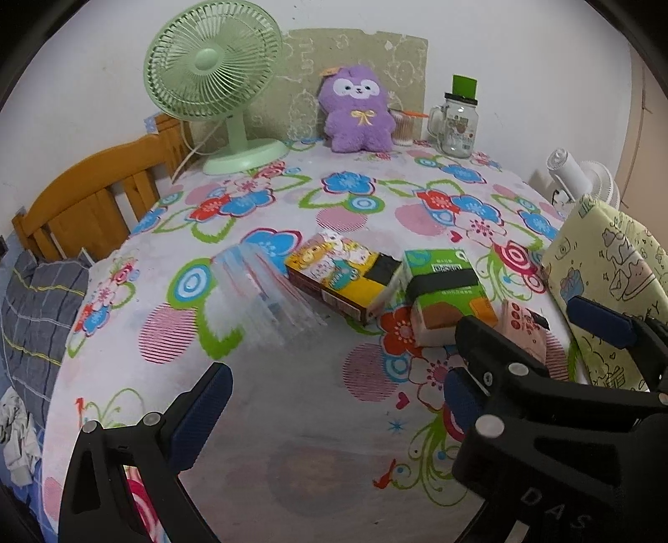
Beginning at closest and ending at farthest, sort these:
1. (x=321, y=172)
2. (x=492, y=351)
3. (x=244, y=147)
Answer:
1. (x=492, y=351)
2. (x=321, y=172)
3. (x=244, y=147)

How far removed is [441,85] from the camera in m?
0.439

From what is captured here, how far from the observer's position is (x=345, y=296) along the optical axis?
0.529 feet

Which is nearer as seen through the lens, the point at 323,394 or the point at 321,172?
the point at 323,394

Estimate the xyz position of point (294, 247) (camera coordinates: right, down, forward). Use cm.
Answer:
(-3.9, -4.0, 23.1)

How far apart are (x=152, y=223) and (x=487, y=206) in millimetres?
472

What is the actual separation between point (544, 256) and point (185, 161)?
557 millimetres

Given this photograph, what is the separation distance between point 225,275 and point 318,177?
0.236 m

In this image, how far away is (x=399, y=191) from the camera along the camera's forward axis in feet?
1.017

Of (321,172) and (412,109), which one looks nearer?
(321,172)

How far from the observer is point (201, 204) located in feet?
1.027

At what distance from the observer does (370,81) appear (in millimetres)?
388

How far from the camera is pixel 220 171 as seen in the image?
1.280 ft

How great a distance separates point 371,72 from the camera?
398mm

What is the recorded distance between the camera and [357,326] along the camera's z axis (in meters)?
0.172

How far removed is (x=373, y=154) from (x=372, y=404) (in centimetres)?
43.7

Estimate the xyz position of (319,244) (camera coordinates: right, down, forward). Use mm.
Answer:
(-13, -37, 196)

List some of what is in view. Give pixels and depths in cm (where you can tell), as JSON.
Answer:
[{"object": "pink tissue pack", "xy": [523, 329], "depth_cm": 15.0}, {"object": "clear plastic pack", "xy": [267, 296]}, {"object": "yellow tissue pack", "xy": [340, 277], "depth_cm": 17.0}, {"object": "green tissue pack", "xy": [444, 292], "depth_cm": 15.8}, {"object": "yellow fabric basket", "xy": [605, 267]}, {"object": "purple plush toy", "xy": [357, 114], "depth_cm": 39.1}]
